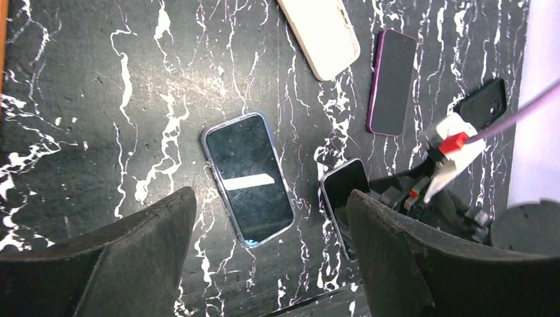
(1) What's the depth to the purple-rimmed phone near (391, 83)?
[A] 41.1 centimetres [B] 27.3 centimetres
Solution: A
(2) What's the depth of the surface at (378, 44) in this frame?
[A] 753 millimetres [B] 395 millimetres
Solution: B
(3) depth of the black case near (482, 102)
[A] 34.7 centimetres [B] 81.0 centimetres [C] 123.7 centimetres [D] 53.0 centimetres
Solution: D
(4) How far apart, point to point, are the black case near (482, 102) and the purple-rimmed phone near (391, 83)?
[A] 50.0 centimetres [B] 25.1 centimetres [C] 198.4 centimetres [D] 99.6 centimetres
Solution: B
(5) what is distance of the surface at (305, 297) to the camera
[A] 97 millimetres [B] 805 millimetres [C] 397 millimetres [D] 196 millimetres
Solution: C
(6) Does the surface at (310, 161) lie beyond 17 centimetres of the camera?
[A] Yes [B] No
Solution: A
